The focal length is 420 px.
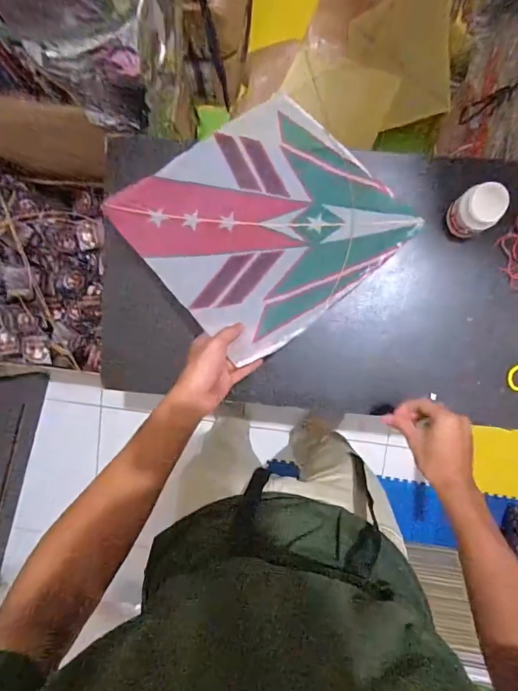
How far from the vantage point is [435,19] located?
121.1cm

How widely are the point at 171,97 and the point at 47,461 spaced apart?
132.1cm

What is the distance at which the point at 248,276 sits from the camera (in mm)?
615

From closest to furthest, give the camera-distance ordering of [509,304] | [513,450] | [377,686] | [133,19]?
[377,686] < [133,19] < [509,304] < [513,450]

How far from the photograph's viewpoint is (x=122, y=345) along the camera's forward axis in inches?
28.15

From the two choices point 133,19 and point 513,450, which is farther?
point 513,450

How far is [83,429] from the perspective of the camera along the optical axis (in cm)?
160.0

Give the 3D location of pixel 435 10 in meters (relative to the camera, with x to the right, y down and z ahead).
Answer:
(0.458, -0.849, 1.202)

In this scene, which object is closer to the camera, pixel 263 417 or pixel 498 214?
pixel 498 214

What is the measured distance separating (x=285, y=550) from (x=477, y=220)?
0.501 m

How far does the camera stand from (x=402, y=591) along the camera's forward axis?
40.0 cm

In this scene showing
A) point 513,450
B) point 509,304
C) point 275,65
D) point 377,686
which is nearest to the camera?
point 377,686

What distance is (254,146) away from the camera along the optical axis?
2.235 ft

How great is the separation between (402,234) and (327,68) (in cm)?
97.1

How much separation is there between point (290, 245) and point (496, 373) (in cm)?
37.8

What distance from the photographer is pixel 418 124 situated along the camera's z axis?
1251mm

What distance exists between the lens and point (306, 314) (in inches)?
22.70

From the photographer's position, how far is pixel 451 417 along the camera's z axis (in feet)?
1.648

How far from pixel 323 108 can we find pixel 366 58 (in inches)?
6.56

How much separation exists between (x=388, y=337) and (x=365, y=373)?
0.222 feet

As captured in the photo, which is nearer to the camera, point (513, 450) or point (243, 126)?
point (243, 126)

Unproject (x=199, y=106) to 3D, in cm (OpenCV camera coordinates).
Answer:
(-17.5, -69.1, 136.1)

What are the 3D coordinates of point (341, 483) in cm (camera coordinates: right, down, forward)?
(12.1, 20.5, 59.5)
